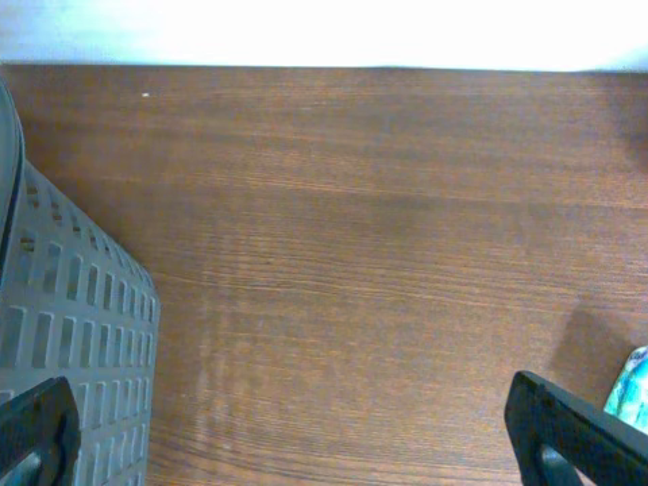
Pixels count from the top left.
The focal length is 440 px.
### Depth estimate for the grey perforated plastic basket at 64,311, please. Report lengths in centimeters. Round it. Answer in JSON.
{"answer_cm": 23}

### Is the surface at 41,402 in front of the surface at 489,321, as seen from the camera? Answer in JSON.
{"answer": true}

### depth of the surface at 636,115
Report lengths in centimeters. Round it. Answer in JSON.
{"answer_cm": 46}

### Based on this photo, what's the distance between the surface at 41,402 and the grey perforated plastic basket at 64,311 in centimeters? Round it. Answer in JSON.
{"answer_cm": 18}

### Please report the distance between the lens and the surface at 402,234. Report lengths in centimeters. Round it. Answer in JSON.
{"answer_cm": 44}

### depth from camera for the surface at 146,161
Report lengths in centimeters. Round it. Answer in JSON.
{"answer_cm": 47}

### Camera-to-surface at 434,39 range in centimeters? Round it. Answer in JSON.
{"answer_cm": 45}

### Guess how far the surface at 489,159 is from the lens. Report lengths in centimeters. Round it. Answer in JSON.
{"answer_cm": 46}

